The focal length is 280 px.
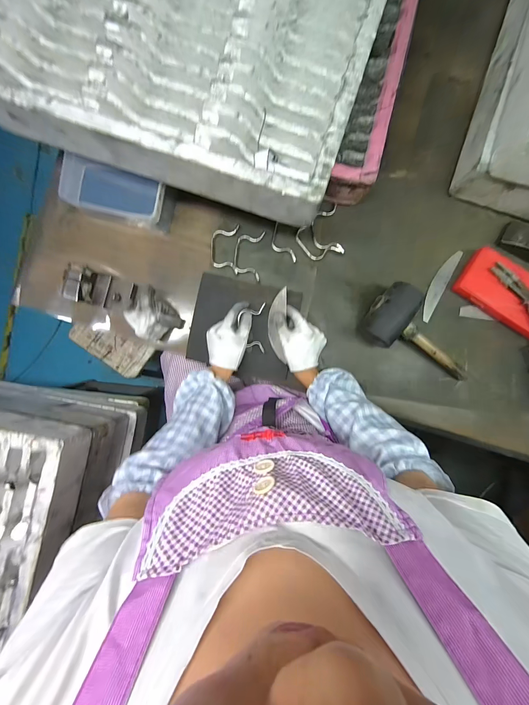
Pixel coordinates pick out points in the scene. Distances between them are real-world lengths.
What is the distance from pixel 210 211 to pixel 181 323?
0.237m

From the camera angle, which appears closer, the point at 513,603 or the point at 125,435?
the point at 513,603

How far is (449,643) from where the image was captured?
0.523 ft

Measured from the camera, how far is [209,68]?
42.1cm

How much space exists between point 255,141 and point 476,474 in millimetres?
1655

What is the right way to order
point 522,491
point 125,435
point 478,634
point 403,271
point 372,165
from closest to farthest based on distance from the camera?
point 478,634 < point 372,165 < point 403,271 < point 125,435 < point 522,491

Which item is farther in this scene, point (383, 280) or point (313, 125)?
point (383, 280)

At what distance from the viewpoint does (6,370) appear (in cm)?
131.1

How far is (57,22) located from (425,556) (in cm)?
80.3

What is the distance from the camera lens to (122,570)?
0.722 ft

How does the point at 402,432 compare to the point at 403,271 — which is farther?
the point at 403,271

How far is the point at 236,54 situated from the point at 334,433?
0.594 m

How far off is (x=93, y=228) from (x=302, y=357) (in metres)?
0.505

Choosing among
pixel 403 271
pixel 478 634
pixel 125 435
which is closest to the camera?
pixel 478 634

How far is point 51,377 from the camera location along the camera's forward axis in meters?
1.321

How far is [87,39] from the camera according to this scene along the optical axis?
424 mm

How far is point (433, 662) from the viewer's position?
0.154 meters

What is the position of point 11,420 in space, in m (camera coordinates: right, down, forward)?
(-0.427, 0.115, 0.468)

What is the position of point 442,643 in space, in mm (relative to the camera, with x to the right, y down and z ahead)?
(103, 168, 160)

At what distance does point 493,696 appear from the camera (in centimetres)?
14.2

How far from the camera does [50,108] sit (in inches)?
15.13

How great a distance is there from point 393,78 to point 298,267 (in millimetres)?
355

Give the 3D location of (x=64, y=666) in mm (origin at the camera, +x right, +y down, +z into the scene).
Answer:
(-123, 192, 170)
